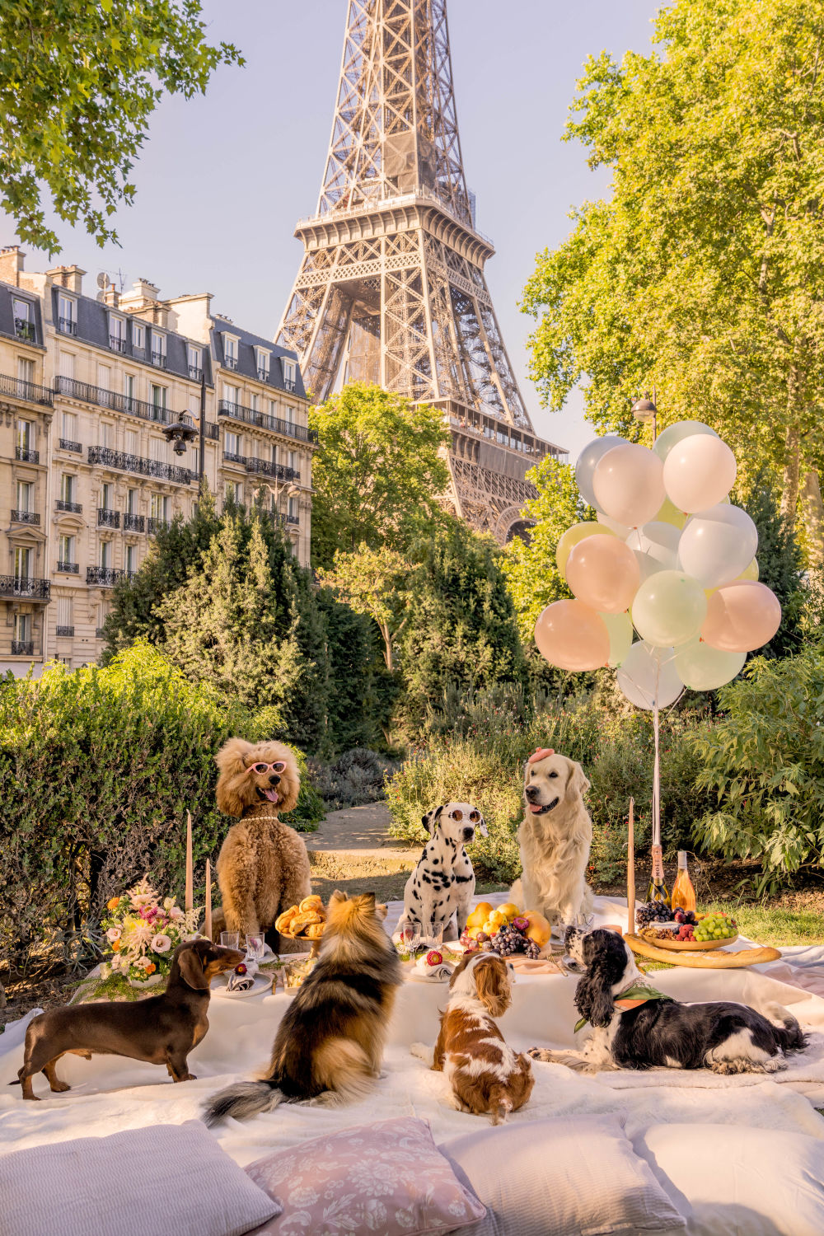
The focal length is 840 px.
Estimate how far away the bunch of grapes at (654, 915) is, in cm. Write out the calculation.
Edge pixels: (636, 918), (671, 909)
Physical size ≈ 19.6 cm
Size in the image = √((671 - 636)² + (918 - 909)²) = 36 px
Distance from the camera = focal length · physical size / size in the image = 840 · 19.6 / 36 = 457.3 cm
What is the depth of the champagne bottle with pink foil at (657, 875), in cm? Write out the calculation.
Edge pixels: (661, 845), (656, 901)
Physical size ≈ 31.8 cm
Size in the image = √((661 - 656)² + (901 - 845)²) = 56 px
Distance from the camera = focal length · physical size / size in the image = 840 · 31.8 / 56 = 477.0 cm
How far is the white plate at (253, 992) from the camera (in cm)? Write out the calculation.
Edge pixels: (211, 995), (271, 978)
Physical size ≈ 28.3 cm
Size in the image = √((271 - 211)² + (995 - 978)²) = 62 px
Distance from the camera = focal length · physical size / size in the image = 840 · 28.3 / 62 = 383.4 cm
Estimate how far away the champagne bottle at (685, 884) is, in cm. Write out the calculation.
Edge pixels: (684, 850), (684, 910)
Physical size ≈ 31.9 cm
Size in the image = 910 - 850 = 60 px
Distance from the camera = focal length · physical size / size in the image = 840 · 31.9 / 60 = 446.6 cm
